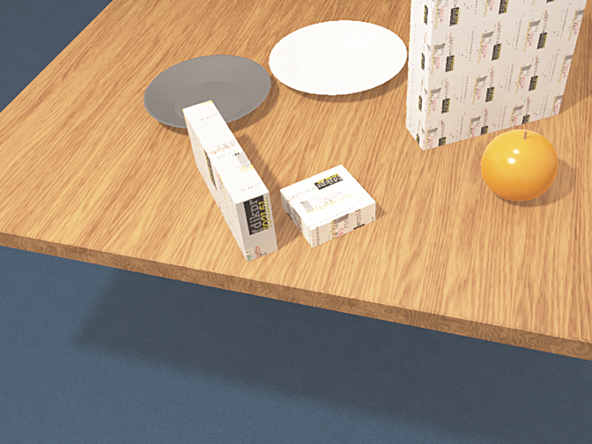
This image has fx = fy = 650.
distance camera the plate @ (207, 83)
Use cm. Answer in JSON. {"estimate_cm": 92.2}
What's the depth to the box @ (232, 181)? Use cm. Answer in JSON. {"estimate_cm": 64.2}
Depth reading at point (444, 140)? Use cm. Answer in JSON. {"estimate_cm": 78.2}
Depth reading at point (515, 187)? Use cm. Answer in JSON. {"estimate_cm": 67.0}
